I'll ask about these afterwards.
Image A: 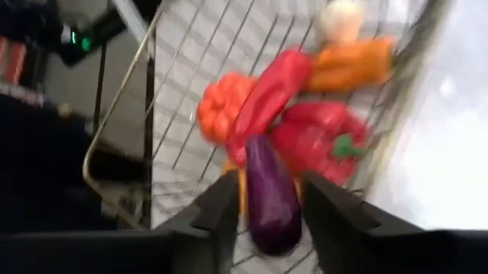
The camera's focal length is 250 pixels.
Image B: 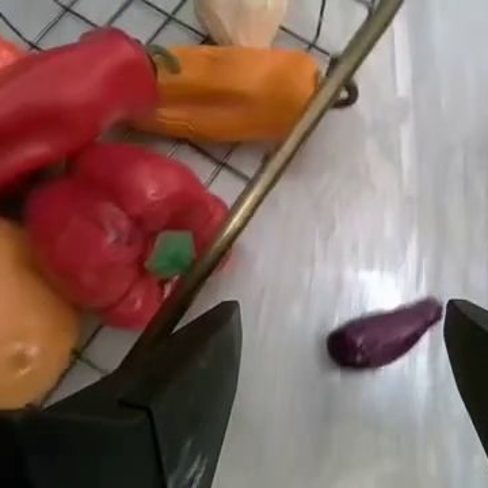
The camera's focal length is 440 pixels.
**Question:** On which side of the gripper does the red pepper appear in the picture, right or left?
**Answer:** left

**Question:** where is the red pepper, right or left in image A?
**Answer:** right

